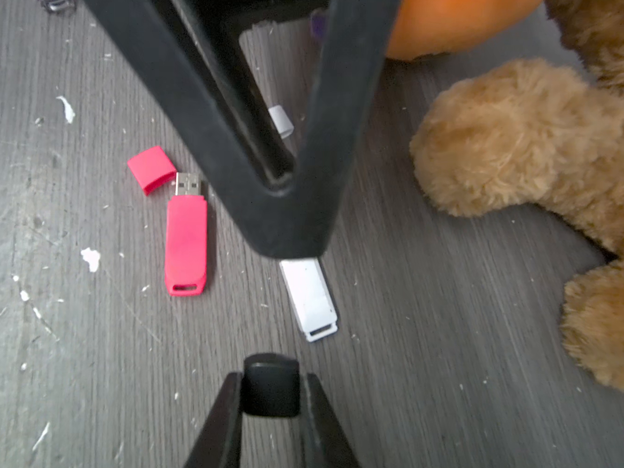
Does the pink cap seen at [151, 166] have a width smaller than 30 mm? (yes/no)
yes
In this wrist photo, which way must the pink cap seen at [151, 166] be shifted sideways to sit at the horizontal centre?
right
